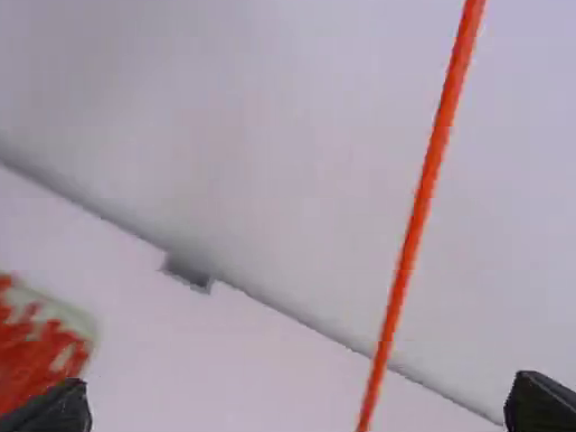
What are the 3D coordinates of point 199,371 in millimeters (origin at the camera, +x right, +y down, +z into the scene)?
(-94, 165, 461)

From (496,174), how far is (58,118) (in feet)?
1.51

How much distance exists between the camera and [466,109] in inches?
16.68

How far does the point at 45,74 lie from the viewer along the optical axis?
435 mm

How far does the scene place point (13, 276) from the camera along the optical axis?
0.40 metres

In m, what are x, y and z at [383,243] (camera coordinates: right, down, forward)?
(0.115, 0.034, 0.529)

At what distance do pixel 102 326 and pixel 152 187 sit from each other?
0.16m

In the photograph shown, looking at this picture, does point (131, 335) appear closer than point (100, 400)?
No

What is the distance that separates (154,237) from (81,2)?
0.26m

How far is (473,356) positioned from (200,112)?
0.52 meters

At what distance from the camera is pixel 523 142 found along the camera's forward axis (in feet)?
1.44

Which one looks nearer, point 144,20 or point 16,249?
point 144,20

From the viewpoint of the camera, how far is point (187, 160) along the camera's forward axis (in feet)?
1.58

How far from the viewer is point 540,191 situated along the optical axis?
47.0 centimetres

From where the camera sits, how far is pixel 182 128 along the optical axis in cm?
46.0

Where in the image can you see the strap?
(419, 212)

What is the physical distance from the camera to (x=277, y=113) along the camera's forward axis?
443mm

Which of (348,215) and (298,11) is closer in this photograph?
(298,11)
